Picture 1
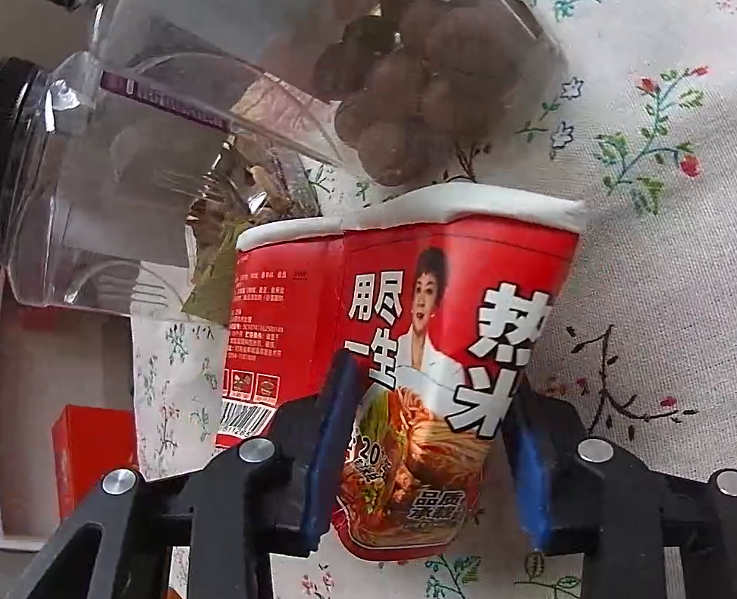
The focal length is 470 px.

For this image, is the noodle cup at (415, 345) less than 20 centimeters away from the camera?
Yes.
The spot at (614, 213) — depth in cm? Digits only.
11.9
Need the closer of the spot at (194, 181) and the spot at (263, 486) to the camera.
spot at (263, 486)
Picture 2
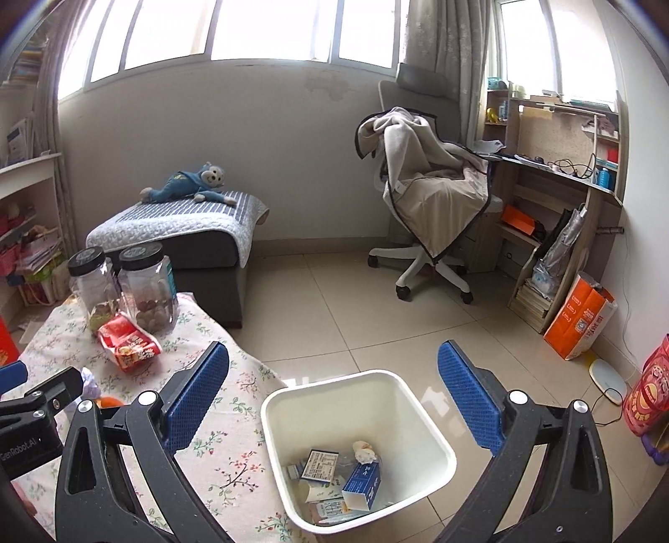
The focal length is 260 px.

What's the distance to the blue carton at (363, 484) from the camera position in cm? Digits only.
34.4
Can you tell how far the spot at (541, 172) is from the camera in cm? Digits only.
102.5
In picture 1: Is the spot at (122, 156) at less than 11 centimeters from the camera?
No.
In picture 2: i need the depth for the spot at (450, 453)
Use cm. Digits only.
25.6
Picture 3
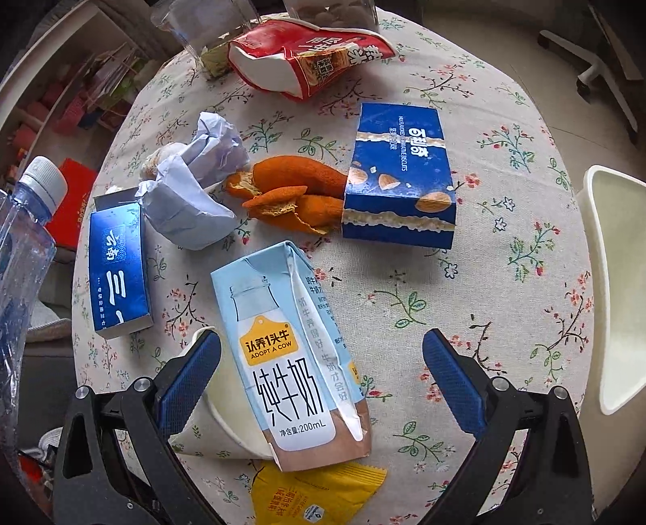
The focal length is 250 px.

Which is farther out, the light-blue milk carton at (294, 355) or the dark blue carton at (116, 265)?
dark blue carton
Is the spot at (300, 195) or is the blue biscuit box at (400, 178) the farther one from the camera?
spot at (300, 195)
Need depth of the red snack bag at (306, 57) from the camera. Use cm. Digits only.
12.1
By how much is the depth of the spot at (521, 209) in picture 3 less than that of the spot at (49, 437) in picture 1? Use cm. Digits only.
92.0
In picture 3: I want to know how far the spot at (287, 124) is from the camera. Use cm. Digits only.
17.9
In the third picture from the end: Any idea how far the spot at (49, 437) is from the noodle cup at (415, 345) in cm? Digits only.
137.1
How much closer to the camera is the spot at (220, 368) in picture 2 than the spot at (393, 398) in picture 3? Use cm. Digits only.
2.5
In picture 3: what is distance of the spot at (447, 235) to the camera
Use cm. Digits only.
11.1
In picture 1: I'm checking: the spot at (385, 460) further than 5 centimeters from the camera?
Yes.
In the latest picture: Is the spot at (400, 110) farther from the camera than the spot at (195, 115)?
No.
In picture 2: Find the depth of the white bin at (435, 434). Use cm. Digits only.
28.8
